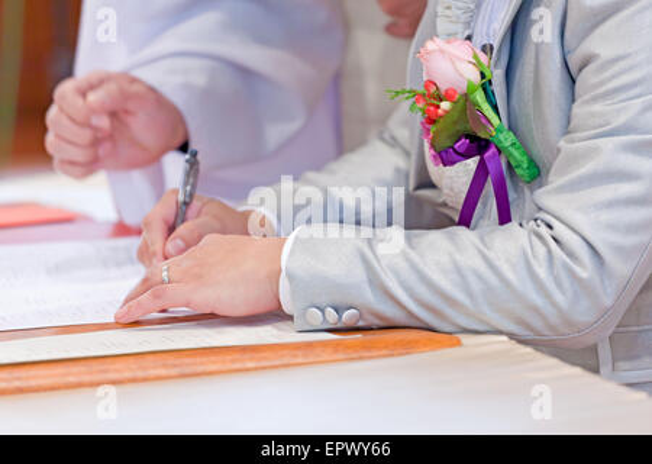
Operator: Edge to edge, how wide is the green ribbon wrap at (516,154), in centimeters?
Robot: Around 1.8 centimeters.
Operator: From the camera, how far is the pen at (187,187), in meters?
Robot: Around 1.549 meters.
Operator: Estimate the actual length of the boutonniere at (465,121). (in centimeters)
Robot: Around 17.6 centimeters.
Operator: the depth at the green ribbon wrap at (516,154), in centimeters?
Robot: Around 132.2 centimeters.
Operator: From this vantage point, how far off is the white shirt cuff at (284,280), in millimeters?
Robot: Around 1248 millimeters.
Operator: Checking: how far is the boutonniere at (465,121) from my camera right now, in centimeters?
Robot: Around 132.6 centimeters.
